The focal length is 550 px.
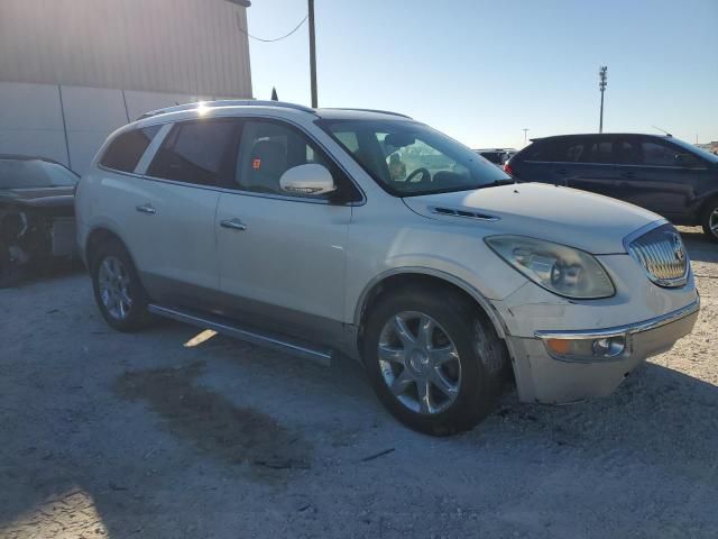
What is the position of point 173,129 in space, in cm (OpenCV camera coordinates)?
(-145, -109, 427)

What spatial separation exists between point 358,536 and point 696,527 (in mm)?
1360

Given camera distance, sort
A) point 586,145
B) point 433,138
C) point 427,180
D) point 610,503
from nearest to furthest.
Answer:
point 610,503, point 427,180, point 433,138, point 586,145

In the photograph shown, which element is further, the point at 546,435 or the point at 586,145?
the point at 586,145

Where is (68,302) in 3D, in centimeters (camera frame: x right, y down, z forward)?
(-305, 35, 575)

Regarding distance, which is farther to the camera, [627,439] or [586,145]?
[586,145]

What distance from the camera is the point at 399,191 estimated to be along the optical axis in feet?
10.1

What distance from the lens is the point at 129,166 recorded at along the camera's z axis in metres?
4.52

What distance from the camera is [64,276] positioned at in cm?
702

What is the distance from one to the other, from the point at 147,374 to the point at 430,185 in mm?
2368

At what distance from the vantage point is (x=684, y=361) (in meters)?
3.80

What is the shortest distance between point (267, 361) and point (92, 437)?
4.38 ft

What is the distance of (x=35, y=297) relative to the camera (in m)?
6.02

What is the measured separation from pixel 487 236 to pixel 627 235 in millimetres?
703

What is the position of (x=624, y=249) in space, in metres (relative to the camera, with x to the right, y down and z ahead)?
(1.26, -0.09, 2.60)

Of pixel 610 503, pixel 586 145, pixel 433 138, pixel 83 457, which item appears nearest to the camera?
pixel 610 503

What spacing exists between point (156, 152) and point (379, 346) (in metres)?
2.54

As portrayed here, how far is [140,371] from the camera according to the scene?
12.9 feet

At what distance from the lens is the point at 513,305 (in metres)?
2.54

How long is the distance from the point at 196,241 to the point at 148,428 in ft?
4.30

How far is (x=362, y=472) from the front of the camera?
266cm

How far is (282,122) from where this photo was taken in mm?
3557

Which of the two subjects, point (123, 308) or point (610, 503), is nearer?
point (610, 503)
